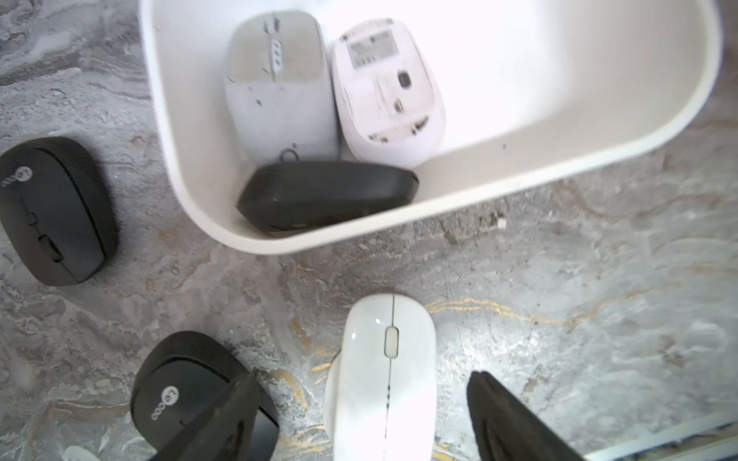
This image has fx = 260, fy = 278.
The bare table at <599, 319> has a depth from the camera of 16.4 centimeters.
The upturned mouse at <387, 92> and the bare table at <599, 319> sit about 18.7 centimeters from each other.
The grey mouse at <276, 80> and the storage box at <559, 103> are 18.2 centimeters apart.
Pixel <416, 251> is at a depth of 17.3 centimeters.
